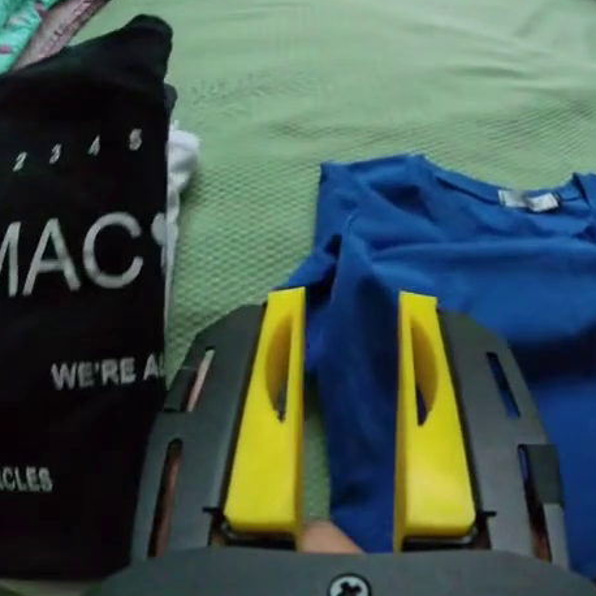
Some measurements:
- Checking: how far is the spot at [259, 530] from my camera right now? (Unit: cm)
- 6.2 cm
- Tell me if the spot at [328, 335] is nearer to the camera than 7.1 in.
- No
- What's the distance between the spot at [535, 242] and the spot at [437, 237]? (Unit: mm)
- 84 mm
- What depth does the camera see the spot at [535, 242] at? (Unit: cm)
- 25.7 cm
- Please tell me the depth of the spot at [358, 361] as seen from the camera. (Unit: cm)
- 23.0 cm
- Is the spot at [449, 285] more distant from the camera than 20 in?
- No
